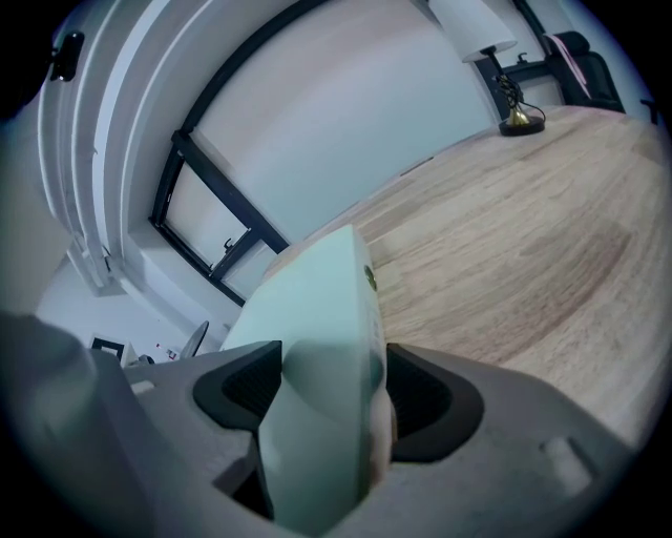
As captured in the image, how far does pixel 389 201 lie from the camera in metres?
0.345

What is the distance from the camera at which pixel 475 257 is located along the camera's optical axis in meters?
0.125

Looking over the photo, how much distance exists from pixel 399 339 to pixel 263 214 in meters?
1.048

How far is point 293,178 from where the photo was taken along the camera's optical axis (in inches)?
31.14

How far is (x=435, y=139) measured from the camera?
580 millimetres

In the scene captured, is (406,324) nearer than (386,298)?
Yes

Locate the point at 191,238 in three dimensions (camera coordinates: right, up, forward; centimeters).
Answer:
(-123.6, 24.8, 108.2)

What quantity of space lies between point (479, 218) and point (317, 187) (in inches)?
31.93

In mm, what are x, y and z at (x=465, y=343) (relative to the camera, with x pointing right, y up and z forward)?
(93, -55, 88)

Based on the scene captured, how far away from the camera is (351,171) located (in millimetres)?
745

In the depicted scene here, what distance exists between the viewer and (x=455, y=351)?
0.294 ft

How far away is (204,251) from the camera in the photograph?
3.832 feet

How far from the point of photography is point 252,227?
0.908 meters

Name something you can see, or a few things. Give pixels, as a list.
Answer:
- box (314, 346)

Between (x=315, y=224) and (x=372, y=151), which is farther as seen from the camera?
(x=315, y=224)

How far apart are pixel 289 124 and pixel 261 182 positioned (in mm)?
353

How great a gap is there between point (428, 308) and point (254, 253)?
3.962 ft

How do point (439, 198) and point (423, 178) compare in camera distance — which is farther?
point (423, 178)
